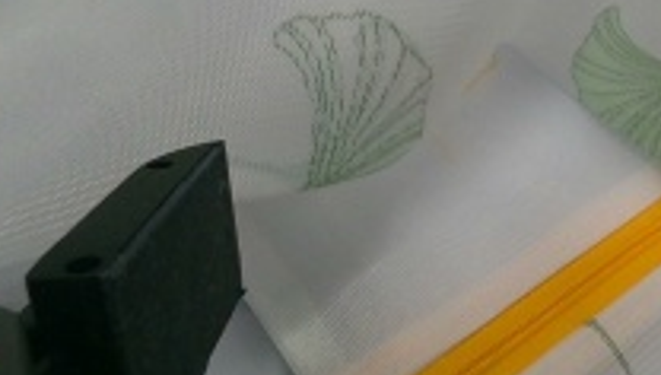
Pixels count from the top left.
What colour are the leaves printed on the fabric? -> Green
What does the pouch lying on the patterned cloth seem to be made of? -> It seems to be made of a thin, see-through plastic or mesh-like material.
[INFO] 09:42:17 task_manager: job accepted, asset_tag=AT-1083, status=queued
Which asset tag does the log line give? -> AT-1083
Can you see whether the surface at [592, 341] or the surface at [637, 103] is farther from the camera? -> surface at [637, 103]
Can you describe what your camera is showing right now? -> A translucent pouch with a bright strip along it lies on a pale fabric printed with fan-shaped leaves. A block-shaped gripper finger with two holes in it reaches in from the lower left. The picture is slightly blurry.
